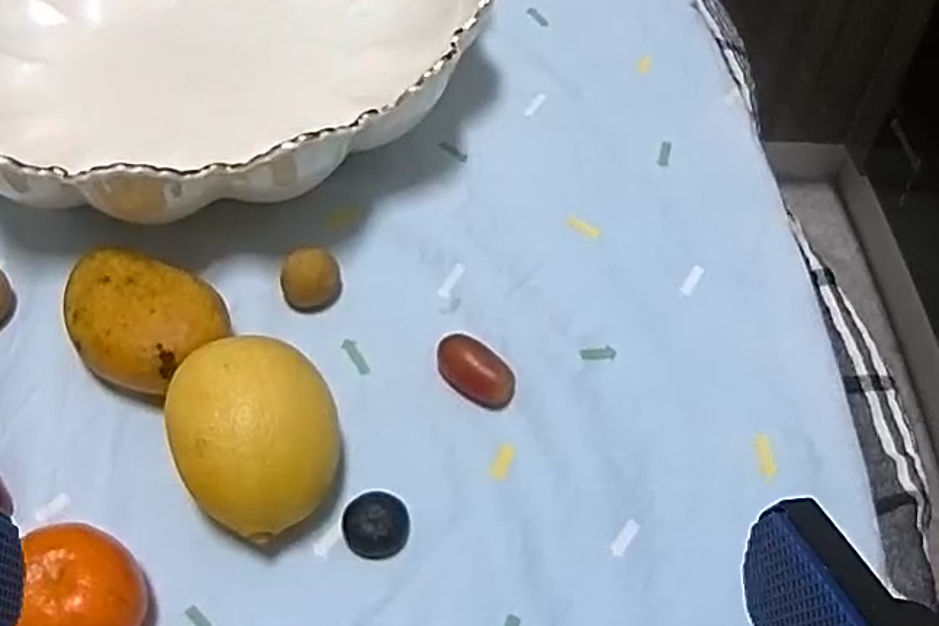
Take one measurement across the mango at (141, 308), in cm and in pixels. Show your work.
Real size: about 4.9 cm
Opposite edges: (82, 363), (184, 270)
Size in the image = sqrt((184 - 82)^2 + (363 - 270)^2) = 138 px
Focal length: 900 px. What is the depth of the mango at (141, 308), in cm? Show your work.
Distance from the camera = focal length * real size / size in the image = 900 * 4.9 / 138 = 32.0 cm
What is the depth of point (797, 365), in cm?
30.7
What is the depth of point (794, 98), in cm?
89.3
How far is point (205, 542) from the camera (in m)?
0.276
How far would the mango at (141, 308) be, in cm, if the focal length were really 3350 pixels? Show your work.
Distance from the camera = focal length * real size / size in the image = 3350 * 4.9 / 138 = 118.9 cm
